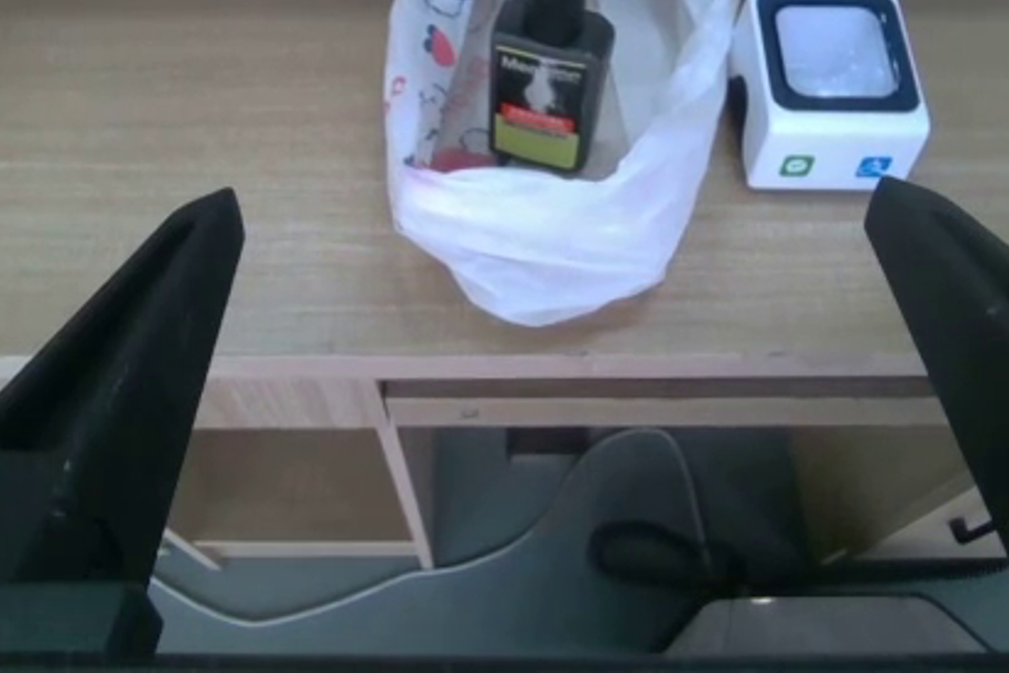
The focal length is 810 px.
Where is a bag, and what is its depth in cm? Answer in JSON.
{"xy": [548, 244], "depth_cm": 38.2}
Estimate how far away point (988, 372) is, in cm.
10.1
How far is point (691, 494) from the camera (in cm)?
105.7
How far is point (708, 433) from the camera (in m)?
1.105
